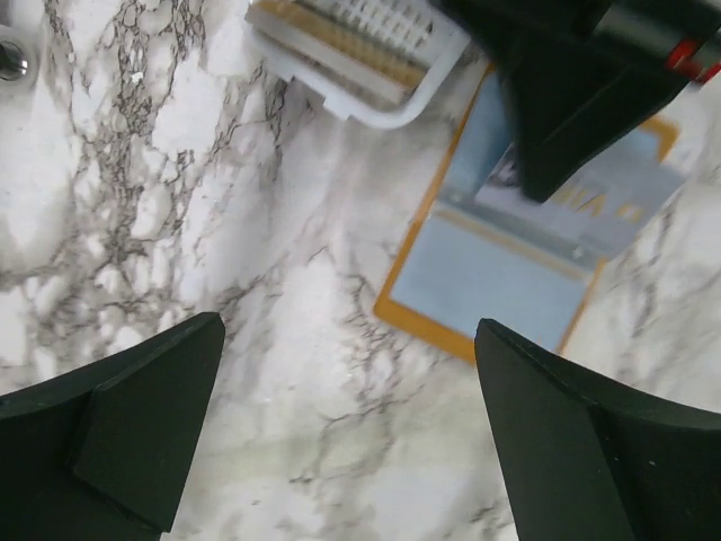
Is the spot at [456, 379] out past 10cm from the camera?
Yes
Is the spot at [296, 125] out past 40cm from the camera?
No
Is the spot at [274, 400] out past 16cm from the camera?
Yes
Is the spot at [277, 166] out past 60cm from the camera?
No
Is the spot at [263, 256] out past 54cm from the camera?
No
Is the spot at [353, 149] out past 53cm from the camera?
No
